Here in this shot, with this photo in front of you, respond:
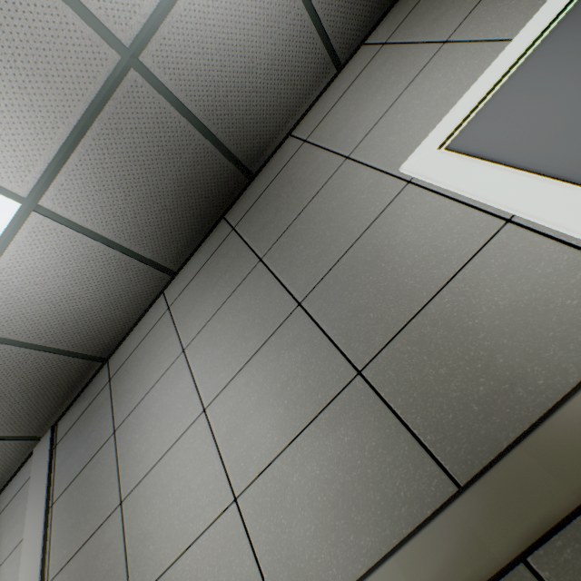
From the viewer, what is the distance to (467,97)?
1.38 metres

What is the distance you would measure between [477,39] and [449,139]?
65 cm

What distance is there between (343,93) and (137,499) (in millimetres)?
2906

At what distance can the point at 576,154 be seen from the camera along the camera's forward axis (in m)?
1.03

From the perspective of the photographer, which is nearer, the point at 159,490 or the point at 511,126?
the point at 511,126

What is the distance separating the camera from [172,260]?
232 centimetres

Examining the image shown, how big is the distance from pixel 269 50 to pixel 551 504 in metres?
2.48

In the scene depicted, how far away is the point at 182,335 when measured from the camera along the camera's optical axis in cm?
204

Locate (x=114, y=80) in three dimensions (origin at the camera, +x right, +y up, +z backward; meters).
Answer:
(-0.96, 1.15, -1.58)

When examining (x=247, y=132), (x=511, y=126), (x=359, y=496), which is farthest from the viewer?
(x=247, y=132)

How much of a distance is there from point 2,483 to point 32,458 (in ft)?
1.28

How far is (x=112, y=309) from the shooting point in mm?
2295

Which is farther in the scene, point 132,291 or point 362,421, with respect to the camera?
point 132,291

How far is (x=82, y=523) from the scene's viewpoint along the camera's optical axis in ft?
6.23

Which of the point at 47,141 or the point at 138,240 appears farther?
the point at 138,240

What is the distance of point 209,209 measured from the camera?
223 cm

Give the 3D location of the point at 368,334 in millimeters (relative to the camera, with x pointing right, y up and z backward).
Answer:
(333, -189, -1248)

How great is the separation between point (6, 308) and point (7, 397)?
0.86m

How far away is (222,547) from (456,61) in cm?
263

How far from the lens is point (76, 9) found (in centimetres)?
138

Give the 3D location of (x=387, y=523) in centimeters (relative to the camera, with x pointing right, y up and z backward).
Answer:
(32, -77, -96)

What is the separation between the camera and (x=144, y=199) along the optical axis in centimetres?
197

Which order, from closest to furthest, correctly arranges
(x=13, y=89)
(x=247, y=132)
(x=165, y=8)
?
(x=13, y=89) < (x=165, y=8) < (x=247, y=132)
